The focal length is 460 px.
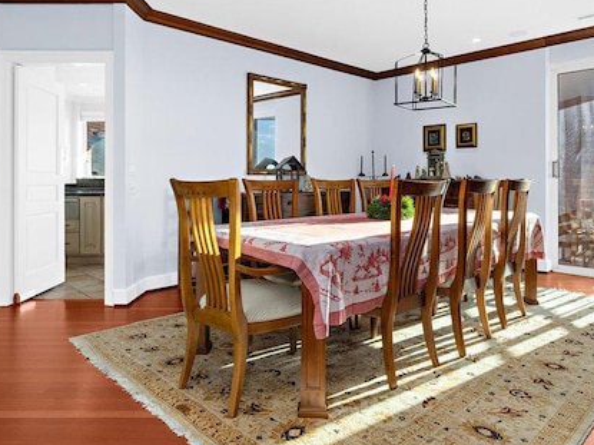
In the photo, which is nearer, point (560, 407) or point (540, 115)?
point (560, 407)

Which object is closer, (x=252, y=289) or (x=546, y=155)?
(x=252, y=289)

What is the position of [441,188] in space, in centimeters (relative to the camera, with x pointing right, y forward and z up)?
(72, 224, 17)

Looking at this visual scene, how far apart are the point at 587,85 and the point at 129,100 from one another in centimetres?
447

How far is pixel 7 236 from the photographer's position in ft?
12.7

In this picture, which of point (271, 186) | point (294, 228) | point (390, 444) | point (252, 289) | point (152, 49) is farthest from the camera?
point (152, 49)

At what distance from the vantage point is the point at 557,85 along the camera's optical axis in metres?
4.69

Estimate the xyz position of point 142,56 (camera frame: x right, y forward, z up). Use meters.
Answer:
(-1.36, 4.04, 1.48)

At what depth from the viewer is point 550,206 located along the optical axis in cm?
477

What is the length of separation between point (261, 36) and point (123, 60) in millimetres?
1613

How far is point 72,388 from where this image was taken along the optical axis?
2.33 metres

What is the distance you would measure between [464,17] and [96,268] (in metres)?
4.84

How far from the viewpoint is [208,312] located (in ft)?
7.05

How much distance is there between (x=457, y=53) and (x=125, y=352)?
471 cm

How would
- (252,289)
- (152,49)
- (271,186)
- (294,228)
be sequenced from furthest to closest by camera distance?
1. (152,49)
2. (271,186)
3. (294,228)
4. (252,289)

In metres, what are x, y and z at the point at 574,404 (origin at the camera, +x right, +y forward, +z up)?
(1.23, 2.04, -0.80)

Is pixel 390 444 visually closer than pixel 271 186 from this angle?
Yes

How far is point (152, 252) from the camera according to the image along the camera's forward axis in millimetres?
4310

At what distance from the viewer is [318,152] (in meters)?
5.74

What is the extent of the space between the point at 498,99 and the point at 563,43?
0.84m

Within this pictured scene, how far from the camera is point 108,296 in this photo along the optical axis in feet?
12.7

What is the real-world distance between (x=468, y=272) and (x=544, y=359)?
2.06 ft

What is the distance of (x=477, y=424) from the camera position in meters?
1.90
